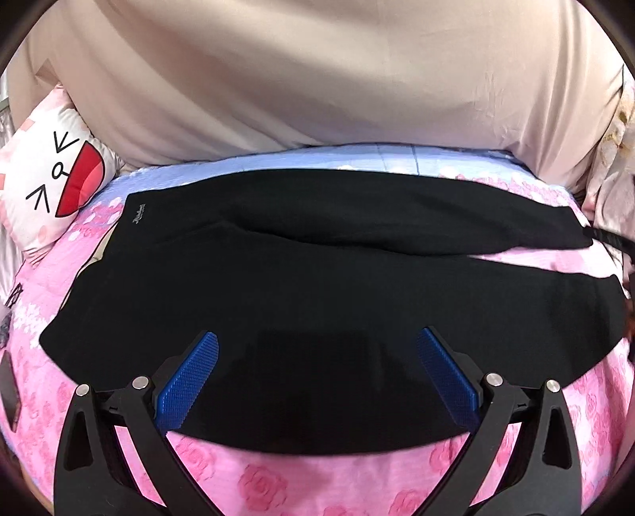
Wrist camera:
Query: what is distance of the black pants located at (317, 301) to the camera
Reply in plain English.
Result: The camera depth at the black pants located at (317, 301) is 201 millimeters.
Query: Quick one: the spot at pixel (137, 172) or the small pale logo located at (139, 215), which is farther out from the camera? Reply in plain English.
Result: Depth comparison of the small pale logo located at (139, 215) and the spot at pixel (137, 172): the farther is the spot at pixel (137, 172).
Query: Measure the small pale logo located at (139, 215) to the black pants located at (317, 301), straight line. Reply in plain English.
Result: The actual distance between the small pale logo located at (139, 215) and the black pants located at (317, 301) is close to 299 millimeters.
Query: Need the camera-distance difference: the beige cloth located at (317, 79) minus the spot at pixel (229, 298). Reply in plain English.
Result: The range offset of the beige cloth located at (317, 79) beyond the spot at pixel (229, 298) is 83 millimeters.
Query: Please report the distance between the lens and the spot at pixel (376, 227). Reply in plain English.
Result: The photo places the spot at pixel (376, 227) at a depth of 238 millimeters.
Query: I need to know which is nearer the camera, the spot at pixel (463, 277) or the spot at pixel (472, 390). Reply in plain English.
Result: Comparing the spot at pixel (463, 277) and the spot at pixel (472, 390), the smaller distance from the camera belongs to the spot at pixel (472, 390).
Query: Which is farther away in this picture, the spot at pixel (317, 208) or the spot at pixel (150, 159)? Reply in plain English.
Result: Between the spot at pixel (317, 208) and the spot at pixel (150, 159), the more distant from the lens is the spot at pixel (150, 159).
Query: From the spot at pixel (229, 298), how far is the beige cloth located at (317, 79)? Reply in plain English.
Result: The vector from the spot at pixel (229, 298) to the beige cloth located at (317, 79) has a length of 310 millimeters.
